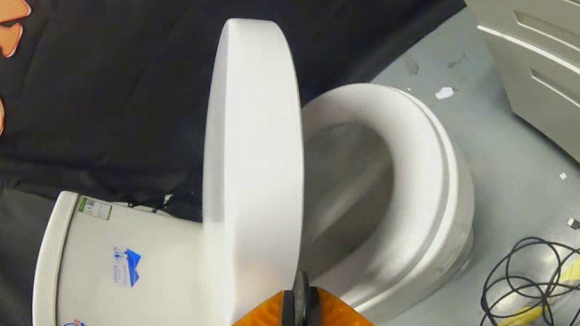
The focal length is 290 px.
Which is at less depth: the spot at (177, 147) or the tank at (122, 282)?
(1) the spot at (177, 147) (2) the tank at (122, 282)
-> 2
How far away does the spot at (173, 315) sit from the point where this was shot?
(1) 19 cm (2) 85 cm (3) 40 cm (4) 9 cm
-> 3
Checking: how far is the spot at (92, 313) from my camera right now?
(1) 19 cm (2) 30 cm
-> 2
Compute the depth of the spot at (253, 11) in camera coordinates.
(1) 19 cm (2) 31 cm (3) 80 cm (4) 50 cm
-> 3
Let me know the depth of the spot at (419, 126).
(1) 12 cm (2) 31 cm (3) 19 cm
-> 2
